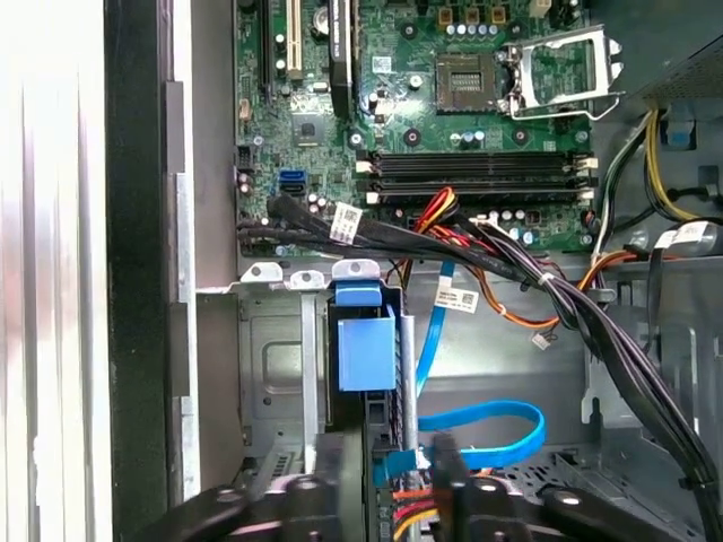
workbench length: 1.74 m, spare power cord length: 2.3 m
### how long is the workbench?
the workbench is 1.74 m long.

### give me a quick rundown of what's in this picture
it's a view down into an opened desktop computer case, with a green motherboard at the top, bundles of cables across the middle and a dark gripper at the bottom edge.

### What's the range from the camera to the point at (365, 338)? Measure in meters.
0.164 meters

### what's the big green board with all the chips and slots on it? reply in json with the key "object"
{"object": "motherboard"}

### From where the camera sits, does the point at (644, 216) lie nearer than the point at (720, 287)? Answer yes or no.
no

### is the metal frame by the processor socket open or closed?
the metal frame is swung open, off to the side of the socket.

